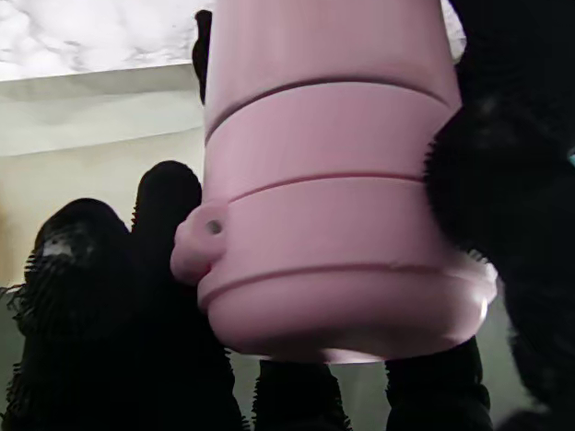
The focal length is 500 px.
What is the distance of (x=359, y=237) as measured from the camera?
8.2cm

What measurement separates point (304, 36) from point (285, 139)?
0.024 metres

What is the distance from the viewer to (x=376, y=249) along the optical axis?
0.082 metres

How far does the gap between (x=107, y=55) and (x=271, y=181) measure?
0.420m

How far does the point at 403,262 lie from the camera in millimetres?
82

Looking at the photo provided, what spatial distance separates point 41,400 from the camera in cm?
8.9

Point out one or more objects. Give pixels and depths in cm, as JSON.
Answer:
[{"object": "ringed pink cap", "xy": [325, 258], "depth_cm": 8.2}]

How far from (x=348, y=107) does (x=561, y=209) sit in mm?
40

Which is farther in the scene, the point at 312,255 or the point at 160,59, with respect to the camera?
the point at 160,59

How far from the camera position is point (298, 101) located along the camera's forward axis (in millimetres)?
93

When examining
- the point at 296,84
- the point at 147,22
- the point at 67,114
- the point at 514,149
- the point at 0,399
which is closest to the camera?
the point at 514,149

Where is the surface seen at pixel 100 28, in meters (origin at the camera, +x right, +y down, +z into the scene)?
(-0.149, -0.151, 0.401)

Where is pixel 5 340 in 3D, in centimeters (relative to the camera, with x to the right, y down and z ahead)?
(-28.2, 12.5, 52.0)

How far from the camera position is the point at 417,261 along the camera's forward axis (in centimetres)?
8.2

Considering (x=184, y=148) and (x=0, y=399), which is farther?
(x=184, y=148)

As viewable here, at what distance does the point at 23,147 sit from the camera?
0.566 m

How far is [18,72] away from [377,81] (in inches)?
16.42

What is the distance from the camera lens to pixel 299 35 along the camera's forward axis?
0.099 m
